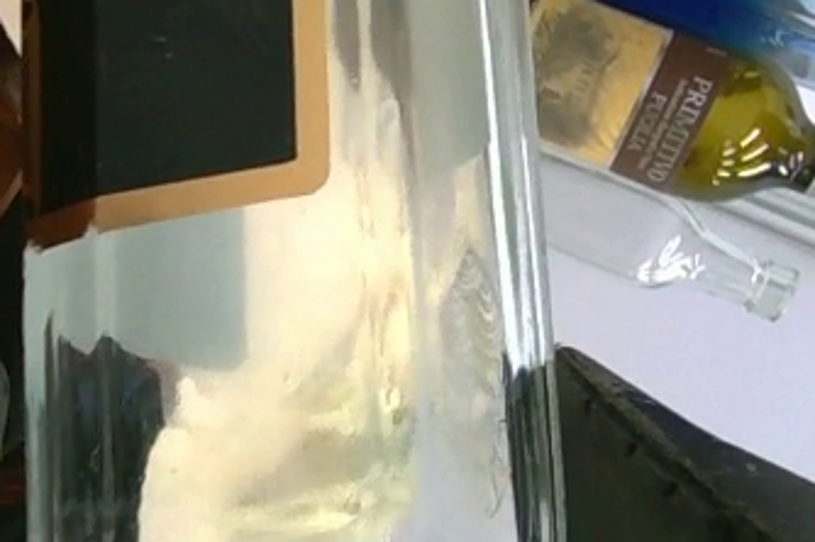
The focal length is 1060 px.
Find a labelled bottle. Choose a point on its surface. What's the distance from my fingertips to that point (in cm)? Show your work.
Where the fingertips would meet: at (261, 357), depth ~ 14.9 cm
Labelled bottle: at (672, 111), depth ~ 44.4 cm
Forward = object depth - fingertip depth = 44.4 - 14.9 = 29.5 cm
Right of the fingertips ~ 17.3 cm
Down from the fingertips ~ -6.5 cm
Distance = sqrt(forward**2 + right**2 + down**2) = sqrt(29.5**2 + 17.3**2 + (-6.5)**2) = 34.8 cm
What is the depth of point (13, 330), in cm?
17.0
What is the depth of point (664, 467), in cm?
9.7
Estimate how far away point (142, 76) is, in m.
0.116
